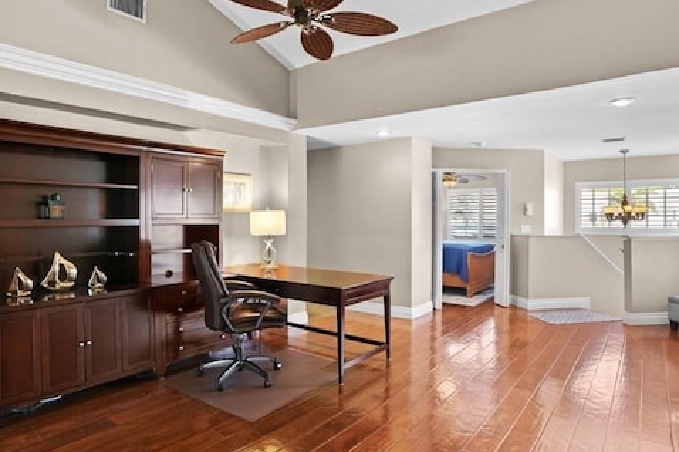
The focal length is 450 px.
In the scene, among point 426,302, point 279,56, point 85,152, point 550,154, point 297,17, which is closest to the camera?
point 297,17

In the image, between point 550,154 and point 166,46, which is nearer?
point 166,46

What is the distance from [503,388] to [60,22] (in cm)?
455

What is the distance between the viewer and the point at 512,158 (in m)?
7.26

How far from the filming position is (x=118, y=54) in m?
3.82

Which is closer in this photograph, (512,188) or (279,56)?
(279,56)

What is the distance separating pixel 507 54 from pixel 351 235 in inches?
133

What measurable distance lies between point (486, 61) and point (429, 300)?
3511 millimetres

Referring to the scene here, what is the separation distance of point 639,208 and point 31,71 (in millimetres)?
8787

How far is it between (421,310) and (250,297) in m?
3.25

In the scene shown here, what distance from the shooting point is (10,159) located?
3375mm

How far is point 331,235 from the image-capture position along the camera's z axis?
22.4 ft

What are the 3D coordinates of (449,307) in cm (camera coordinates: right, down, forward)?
(167, 124, 683)

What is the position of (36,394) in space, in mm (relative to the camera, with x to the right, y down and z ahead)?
(-2056, 1139, 3020)

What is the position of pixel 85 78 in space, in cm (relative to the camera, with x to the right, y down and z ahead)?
(-208, -121, 361)

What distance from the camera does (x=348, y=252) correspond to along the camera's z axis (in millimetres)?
6667

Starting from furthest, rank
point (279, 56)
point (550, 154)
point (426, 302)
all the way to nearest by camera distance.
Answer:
point (550, 154), point (426, 302), point (279, 56)

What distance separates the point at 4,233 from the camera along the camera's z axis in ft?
11.0

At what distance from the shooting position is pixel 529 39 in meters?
3.90

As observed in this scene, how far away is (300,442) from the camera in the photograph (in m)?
2.72

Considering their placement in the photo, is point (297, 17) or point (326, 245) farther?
point (326, 245)

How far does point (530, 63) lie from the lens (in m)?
3.91

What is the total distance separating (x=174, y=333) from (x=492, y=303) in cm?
510
